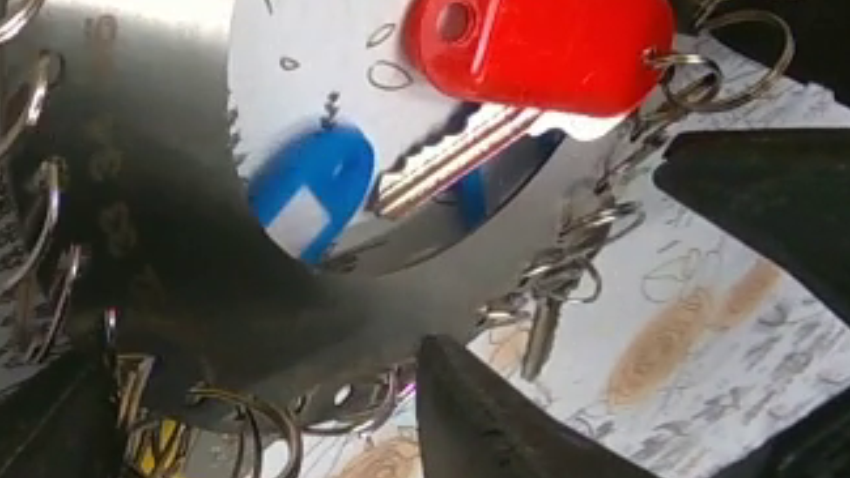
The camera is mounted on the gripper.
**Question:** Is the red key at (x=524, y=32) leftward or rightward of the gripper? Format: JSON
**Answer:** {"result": "right"}

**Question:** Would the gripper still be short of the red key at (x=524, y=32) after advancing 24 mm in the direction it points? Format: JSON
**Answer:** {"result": true}

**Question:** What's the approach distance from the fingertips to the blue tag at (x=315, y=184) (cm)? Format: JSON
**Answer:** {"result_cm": 1.9}

